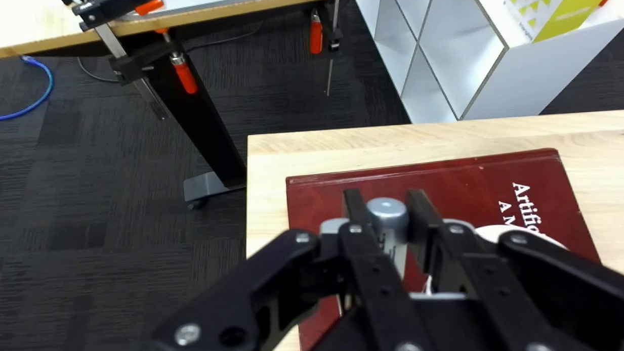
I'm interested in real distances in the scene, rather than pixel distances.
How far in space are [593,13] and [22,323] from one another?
1703mm

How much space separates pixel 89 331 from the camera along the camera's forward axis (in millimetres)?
1124

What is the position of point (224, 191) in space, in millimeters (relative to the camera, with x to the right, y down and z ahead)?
(-282, 53, 1201)

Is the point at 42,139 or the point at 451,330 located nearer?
the point at 451,330

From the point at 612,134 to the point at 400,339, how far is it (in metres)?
0.42

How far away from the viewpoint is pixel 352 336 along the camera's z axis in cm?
8.2

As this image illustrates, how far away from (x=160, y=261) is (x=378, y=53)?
3.685 feet

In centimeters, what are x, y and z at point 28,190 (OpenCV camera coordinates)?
(-98.4, 5.4, 130.8)

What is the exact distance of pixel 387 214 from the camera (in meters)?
0.15

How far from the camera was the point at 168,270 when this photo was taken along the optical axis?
118.8 cm

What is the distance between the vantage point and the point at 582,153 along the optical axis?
1.199 ft

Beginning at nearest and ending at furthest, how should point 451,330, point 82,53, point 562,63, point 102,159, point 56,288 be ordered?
point 451,330, point 82,53, point 562,63, point 56,288, point 102,159

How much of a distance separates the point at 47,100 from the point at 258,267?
1709 mm

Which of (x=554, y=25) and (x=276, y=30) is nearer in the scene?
(x=554, y=25)

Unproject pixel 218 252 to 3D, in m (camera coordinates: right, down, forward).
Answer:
(-0.301, 0.248, 1.207)

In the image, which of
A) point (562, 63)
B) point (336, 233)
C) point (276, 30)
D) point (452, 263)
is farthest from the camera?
point (276, 30)

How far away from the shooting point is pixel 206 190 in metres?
1.21

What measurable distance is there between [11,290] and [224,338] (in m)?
1.47

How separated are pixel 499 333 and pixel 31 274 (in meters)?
1.48

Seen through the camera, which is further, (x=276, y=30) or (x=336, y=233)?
(x=276, y=30)

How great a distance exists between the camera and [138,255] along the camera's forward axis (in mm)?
1209

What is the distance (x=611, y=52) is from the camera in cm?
146.6

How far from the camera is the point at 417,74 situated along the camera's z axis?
4.007 ft
